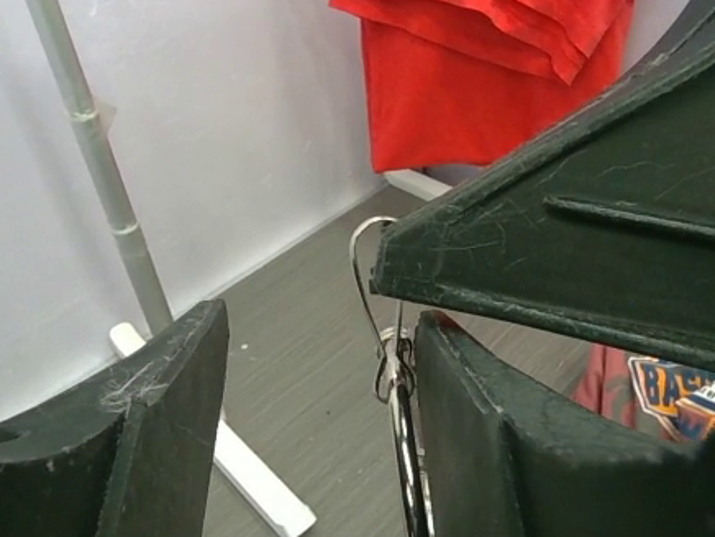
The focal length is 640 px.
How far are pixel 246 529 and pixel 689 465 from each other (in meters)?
0.595

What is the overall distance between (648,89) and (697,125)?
11 millimetres

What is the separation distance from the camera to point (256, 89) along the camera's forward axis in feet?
2.604

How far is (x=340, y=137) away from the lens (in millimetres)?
927

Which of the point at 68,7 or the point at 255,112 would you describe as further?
the point at 255,112

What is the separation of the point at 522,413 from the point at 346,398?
61.2 cm

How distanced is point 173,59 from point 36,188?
0.665ft

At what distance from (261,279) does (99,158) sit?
15.97 inches

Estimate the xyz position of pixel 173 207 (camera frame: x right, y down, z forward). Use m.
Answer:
(-0.226, -0.074, 0.774)

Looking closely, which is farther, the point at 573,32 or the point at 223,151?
the point at 223,151

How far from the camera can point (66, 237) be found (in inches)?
27.31

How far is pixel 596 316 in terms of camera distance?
0.123 meters

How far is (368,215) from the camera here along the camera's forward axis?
0.944 meters

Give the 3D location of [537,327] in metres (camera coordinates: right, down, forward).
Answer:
(0.034, 0.011, 0.123)

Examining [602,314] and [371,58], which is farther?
[371,58]

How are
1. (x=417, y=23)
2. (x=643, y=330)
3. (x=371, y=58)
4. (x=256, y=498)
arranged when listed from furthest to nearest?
(x=371, y=58)
(x=417, y=23)
(x=256, y=498)
(x=643, y=330)

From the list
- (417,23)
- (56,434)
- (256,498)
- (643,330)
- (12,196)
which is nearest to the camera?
(56,434)

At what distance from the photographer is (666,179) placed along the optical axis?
0.387 ft

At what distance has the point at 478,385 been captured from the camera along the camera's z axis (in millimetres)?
97

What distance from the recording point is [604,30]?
25.38 inches

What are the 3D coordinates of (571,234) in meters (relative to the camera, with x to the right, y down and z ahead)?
(0.040, -0.006, 0.121)

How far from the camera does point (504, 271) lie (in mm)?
123

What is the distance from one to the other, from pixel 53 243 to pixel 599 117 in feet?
2.240
